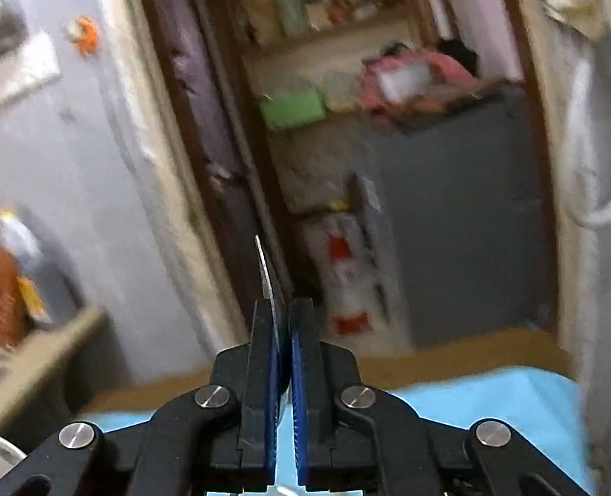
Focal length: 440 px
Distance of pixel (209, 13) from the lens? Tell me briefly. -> 1687 millimetres from the camera.
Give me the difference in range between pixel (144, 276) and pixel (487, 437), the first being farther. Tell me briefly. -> That's about 729 millimetres.
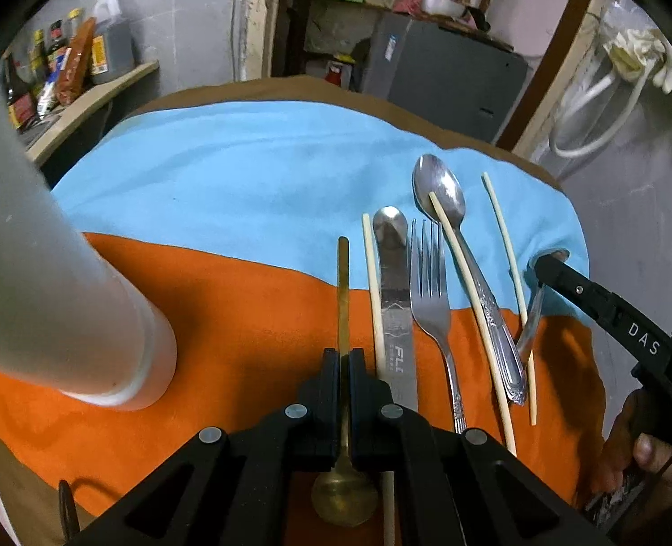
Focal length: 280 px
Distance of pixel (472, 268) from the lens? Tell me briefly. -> 154 millimetres from the camera.
